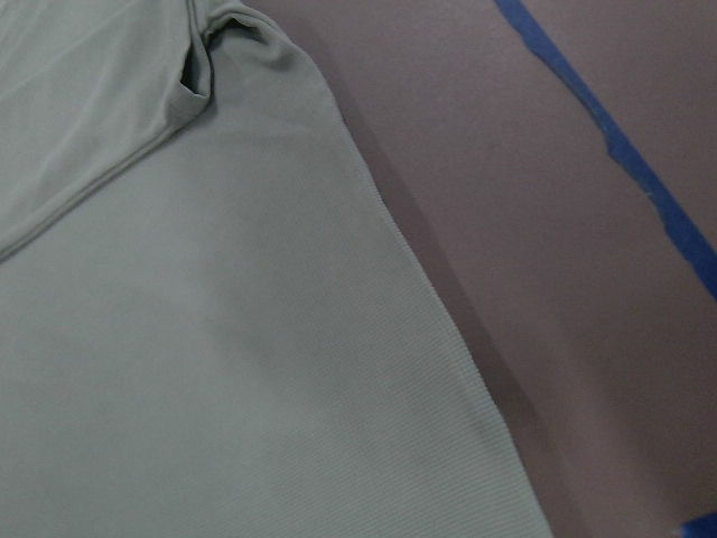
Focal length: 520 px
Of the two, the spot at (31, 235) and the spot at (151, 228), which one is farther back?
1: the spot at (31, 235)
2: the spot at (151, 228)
1
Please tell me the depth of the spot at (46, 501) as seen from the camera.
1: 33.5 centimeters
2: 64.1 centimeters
1
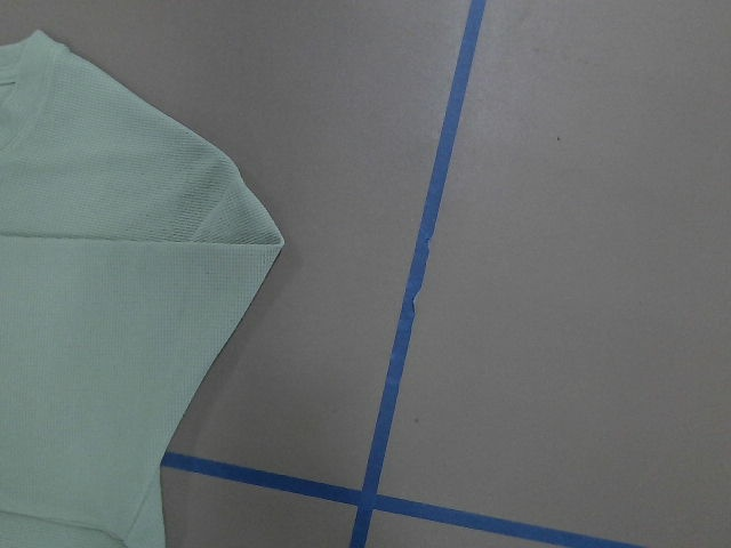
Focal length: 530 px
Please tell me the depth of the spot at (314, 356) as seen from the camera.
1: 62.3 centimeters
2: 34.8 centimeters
2
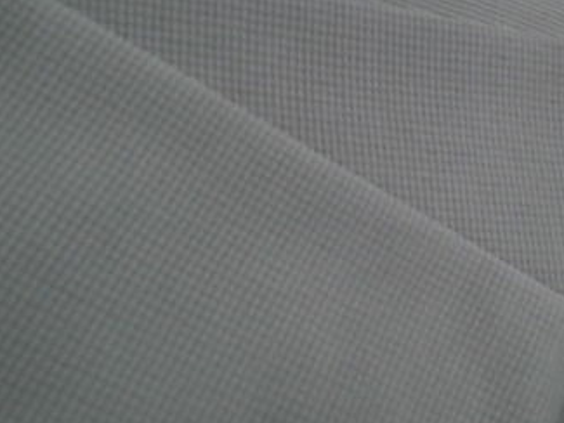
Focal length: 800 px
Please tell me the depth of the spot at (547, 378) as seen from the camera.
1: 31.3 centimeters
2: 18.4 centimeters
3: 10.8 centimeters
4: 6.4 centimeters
2
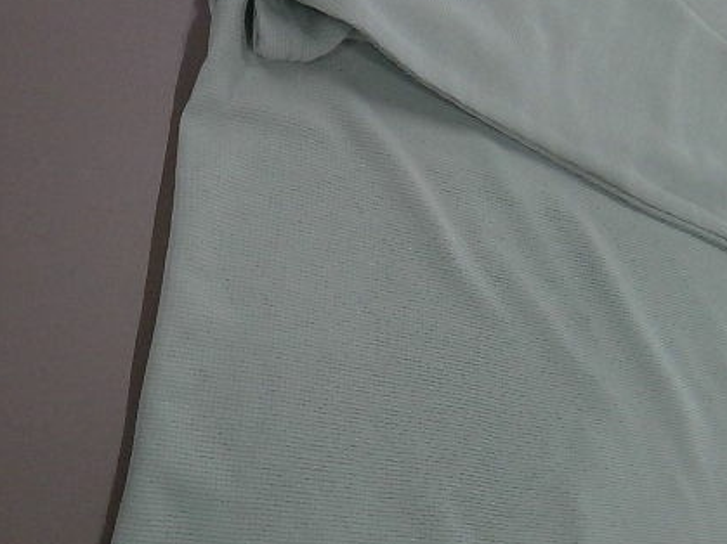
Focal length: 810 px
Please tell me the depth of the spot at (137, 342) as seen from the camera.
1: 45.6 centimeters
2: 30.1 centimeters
2
